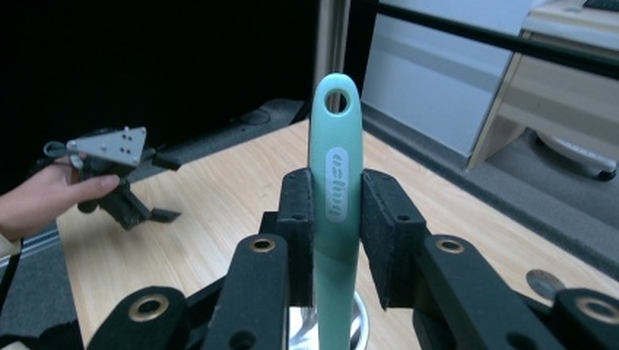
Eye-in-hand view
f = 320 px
Query: What depth does the camera see the point at x=321, y=127 at?
Result: approximately 0.10 meters
Query: What depth does the camera see the point at x=403, y=31 at?
Result: approximately 1.54 meters
Query: What depth does the camera see the point at x=500, y=162 at?
Result: approximately 1.61 meters
